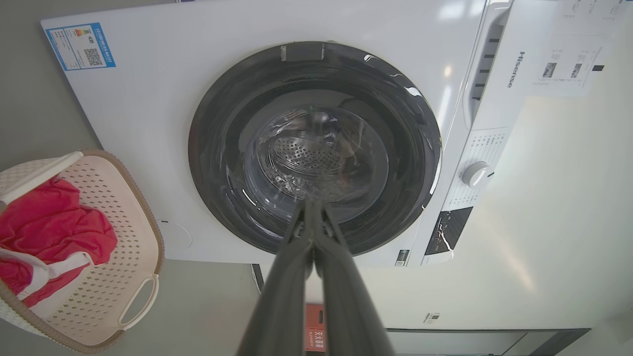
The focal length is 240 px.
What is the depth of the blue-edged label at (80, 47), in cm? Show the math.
True span ~ 7.0 cm
Endpoints: (77, 25), (83, 68)
Apparent span = sqrt((83 - 77)**2 + (68 - 25)**2) = 43 px
Distance from the camera = focal length * true span / apparent span = 240 * 7.0 / 43 = 39.1 cm
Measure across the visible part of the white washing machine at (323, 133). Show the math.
True span ~ 80.1 cm
Endpoints: (96, 133), (509, 133)
Apparent span = 509 - 96 = 413 px
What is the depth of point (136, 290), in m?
0.459
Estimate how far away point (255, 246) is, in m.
0.585
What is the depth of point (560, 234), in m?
0.832
